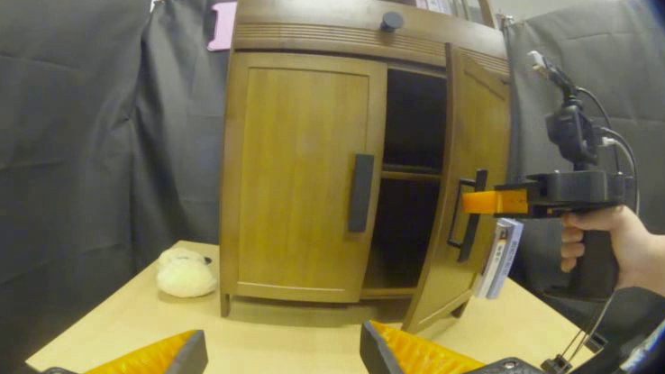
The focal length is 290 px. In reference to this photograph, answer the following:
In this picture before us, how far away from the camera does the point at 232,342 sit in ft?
1.54

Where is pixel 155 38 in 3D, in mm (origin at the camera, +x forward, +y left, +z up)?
(1116, 886, 914)

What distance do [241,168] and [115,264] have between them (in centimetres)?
102.2

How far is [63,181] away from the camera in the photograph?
69.8 centimetres

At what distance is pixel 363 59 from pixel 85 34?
3.777ft

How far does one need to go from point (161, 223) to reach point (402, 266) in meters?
1.07

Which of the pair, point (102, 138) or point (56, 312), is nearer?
point (56, 312)

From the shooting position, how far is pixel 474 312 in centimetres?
63.0

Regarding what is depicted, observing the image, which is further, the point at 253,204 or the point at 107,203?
the point at 107,203

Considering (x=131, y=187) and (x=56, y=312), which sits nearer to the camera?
(x=56, y=312)

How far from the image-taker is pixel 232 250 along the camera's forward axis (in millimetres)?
504

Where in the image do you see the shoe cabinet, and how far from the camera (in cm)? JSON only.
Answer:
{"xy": [362, 27], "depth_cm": 46.7}

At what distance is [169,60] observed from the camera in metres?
1.14

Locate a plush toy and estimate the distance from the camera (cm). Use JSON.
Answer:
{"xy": [185, 275], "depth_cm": 62.3}

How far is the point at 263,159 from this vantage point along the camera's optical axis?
478 mm

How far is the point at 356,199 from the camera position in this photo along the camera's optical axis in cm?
49.9

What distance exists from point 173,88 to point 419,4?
113.9 centimetres

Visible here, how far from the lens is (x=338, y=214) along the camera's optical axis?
1.706 feet

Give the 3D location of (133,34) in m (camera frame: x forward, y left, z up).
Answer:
(1.017, 0.966, 0.913)
